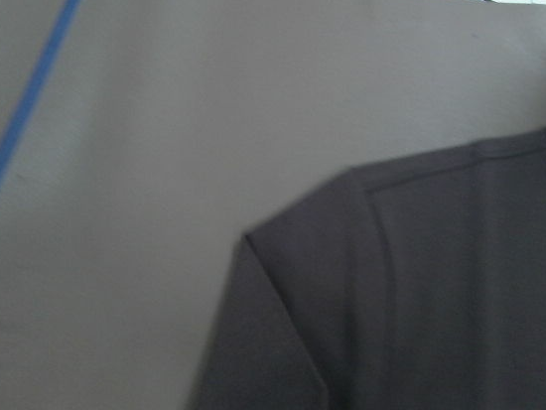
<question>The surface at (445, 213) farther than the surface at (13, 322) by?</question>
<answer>3.8 cm</answer>
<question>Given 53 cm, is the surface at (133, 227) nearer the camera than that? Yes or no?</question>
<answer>yes</answer>
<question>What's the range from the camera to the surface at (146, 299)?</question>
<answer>22.9 cm</answer>
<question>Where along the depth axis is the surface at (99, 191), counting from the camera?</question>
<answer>25.3 cm</answer>
